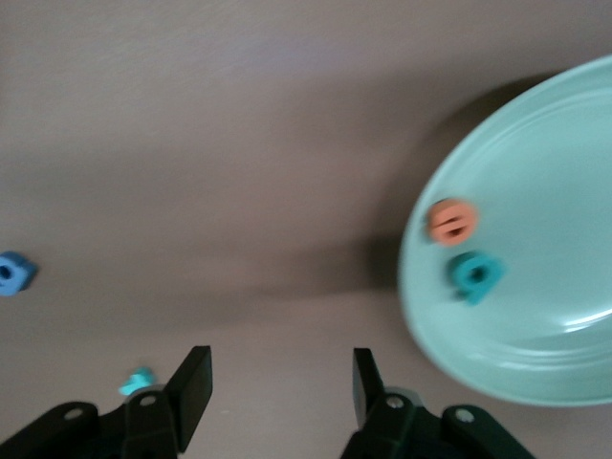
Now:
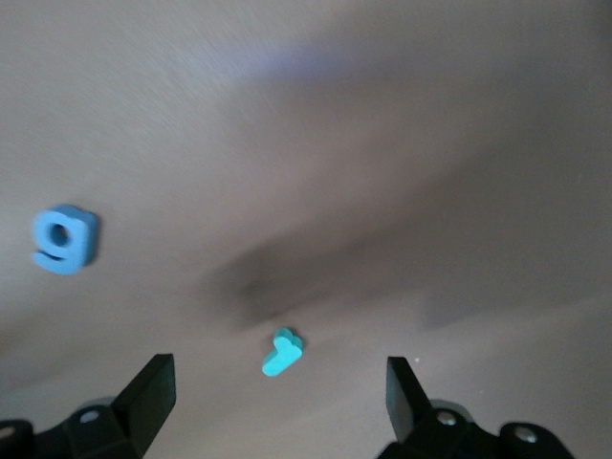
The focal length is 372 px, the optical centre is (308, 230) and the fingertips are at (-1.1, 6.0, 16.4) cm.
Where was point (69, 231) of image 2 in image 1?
[12, 272]
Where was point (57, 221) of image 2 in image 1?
[6, 264]
